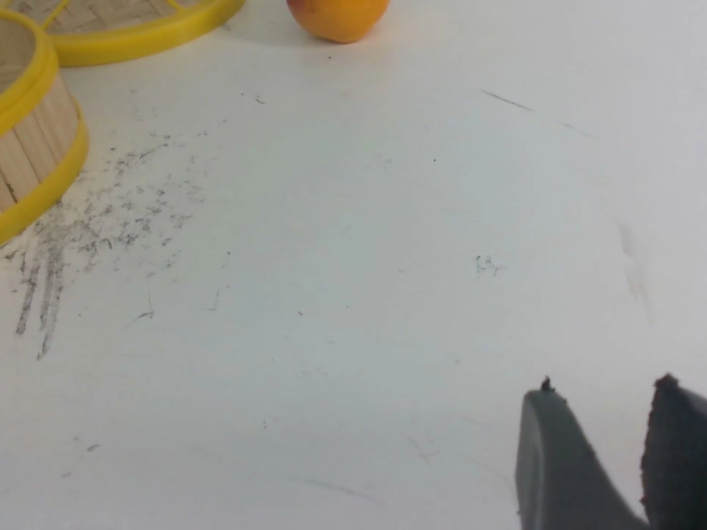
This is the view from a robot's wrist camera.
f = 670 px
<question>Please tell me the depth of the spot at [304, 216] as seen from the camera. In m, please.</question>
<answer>0.35</answer>
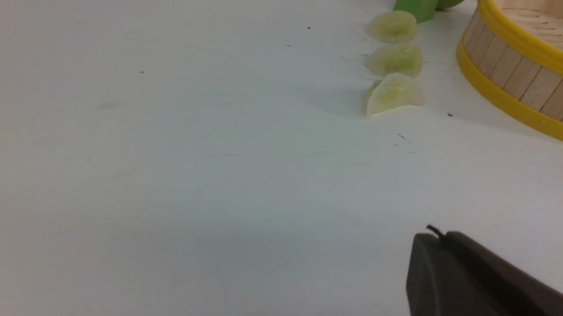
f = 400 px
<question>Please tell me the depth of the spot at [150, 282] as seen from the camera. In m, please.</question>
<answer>0.20</answer>
